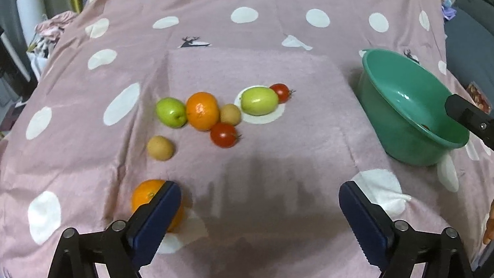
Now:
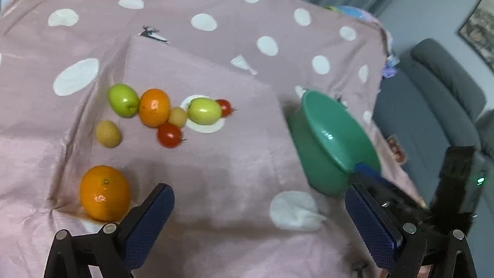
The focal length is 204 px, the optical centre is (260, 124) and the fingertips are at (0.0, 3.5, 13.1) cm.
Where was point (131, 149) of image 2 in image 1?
[187, 157]
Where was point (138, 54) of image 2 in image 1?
[179, 66]
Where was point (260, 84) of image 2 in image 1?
[316, 58]
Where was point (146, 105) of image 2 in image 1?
[192, 110]
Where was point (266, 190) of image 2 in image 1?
[340, 173]
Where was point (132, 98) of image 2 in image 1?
[178, 108]
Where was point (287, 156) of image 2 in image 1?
[360, 130]
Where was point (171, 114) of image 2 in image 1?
[222, 113]
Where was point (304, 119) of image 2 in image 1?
[370, 84]
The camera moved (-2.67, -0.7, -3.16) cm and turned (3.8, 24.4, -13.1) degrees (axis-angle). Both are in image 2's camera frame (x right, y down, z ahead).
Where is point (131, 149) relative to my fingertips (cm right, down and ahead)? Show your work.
Same point in image 1: (187, 157)
Lens distortion: too large to triangulate
Estimated depth ≈ 18.4 cm
Right of the camera ≈ -13.6 cm
Down from the camera ≈ 2.6 cm
From the fingertips = (right, down, depth) - fingertips = (-13.6, 2.6, 18.4) - (0.0, 3.5, 13.1) = (-13.6, -0.9, 5.3) cm
Is that point where the fingertips would close? no
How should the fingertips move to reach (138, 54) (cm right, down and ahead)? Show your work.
Same point in image 1: (179, 66)
Lens distortion: too large to triangulate
Estimated depth ≈ 25.0 cm
Right of the camera ≈ -18.1 cm
Down from the camera ≈ -10.4 cm
From the fingertips = (right, down, depth) - fingertips = (-18.1, -10.4, 25.0) - (0.0, 3.5, 13.1) = (-18.1, -13.9, 11.9) cm
Is that point where the fingertips would close? no
